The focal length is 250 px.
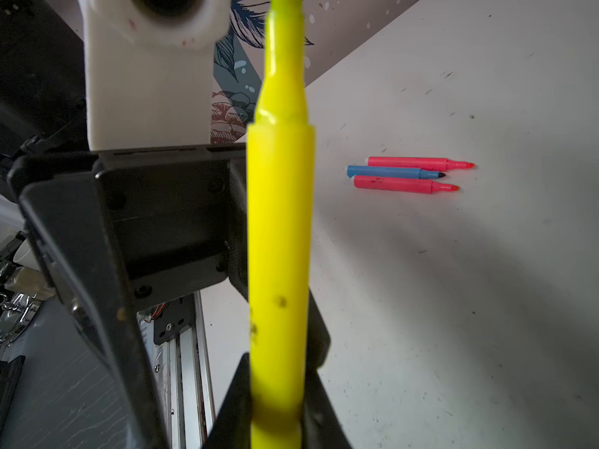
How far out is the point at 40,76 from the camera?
0.371ft

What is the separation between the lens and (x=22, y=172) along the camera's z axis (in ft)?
0.26

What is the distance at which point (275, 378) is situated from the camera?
6.3cm

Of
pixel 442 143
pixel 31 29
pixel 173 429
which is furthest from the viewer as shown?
pixel 442 143

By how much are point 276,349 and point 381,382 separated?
0.735 ft

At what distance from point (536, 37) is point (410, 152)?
0.23 meters

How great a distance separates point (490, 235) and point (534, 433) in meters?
0.15

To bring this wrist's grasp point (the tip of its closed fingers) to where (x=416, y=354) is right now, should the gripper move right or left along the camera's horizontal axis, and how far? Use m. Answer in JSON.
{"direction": "right", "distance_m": 0.115}

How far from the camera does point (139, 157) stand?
9.6cm

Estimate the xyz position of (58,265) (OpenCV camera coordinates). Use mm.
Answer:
(-66, 10, 64)

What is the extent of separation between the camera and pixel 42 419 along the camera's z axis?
1.230 feet

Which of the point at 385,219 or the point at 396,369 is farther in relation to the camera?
the point at 385,219

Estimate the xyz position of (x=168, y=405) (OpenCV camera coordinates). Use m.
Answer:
(-0.168, 0.214, 0.309)

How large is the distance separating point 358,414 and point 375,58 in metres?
0.55

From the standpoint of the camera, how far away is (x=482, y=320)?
0.24 m

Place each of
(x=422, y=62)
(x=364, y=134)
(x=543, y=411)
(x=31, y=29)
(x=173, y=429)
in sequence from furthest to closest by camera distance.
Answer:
(x=422, y=62) → (x=364, y=134) → (x=173, y=429) → (x=543, y=411) → (x=31, y=29)

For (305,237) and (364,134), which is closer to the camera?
(305,237)

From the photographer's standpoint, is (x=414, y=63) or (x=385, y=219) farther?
(x=414, y=63)

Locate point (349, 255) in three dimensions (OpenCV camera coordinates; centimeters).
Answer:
(5.9, 3.5, 31.6)

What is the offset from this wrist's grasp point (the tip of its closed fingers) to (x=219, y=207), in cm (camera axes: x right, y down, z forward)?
(-2.9, -5.7, 2.6)

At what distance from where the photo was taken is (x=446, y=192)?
30.8cm

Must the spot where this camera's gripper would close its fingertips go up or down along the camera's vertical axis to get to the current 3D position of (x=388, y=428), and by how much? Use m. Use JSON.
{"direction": "down", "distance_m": 0.112}

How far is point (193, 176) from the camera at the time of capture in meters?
0.10

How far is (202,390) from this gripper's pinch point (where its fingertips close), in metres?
0.28

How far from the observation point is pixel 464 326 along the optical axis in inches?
9.43

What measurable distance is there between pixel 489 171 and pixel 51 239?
37.1 centimetres

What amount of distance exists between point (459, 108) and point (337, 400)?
372 millimetres
